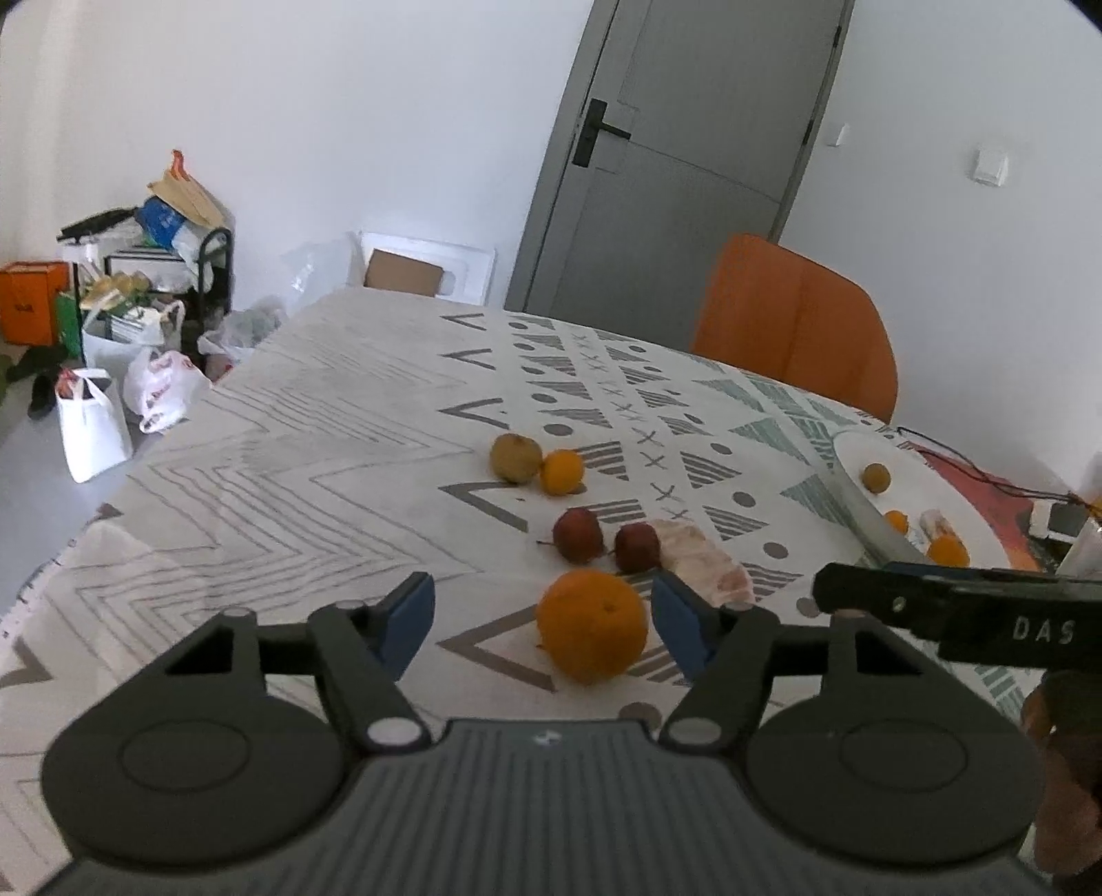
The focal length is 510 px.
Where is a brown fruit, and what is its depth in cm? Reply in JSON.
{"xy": [579, 540], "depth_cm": 23.4}
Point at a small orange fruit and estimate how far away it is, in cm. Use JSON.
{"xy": [947, 552], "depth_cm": 29.8}
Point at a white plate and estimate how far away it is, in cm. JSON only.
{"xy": [916, 489], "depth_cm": 40.0}
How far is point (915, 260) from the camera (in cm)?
101.6
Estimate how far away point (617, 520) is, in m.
0.28
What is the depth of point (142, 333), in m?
1.11
